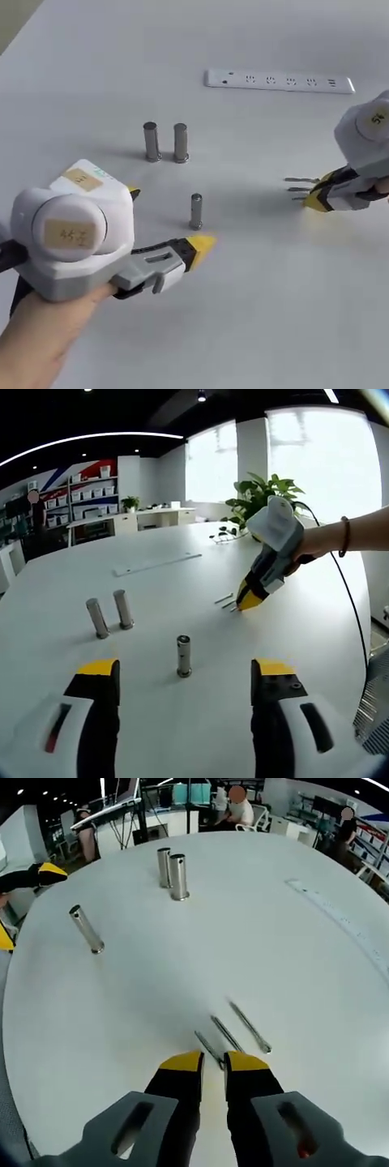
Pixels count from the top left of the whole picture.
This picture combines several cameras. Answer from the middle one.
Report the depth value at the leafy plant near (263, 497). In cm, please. roughly 68.4 cm
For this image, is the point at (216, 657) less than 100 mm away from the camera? no
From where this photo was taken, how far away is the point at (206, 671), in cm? roughly 19.8 cm
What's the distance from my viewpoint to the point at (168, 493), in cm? roughly 474.8 cm
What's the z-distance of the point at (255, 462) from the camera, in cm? roughly 213.9 cm
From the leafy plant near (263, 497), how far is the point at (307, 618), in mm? roughly 617 mm
